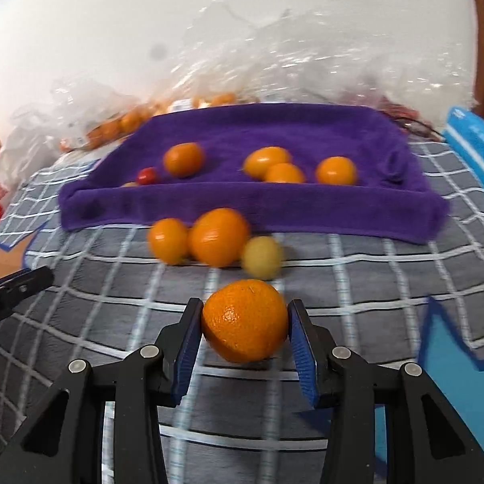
**I need the width of the orange at column 245, row 320. Report lengths in centimeters. Number only.**
3.8

**Of the purple towel at column 281, row 130 and the orange at column 245, row 320, which sits deeper in the scene?**
purple towel

**How far from the camera would you say the checked bedspread at column 361, row 266 is (centimeters)? Number only.**
15.2

**Give the 3D distance separating the checked bedspread at column 361, row 266 and the purple towel at column 281, row 130. Report lengths in centimeters. Number only.**
22.3

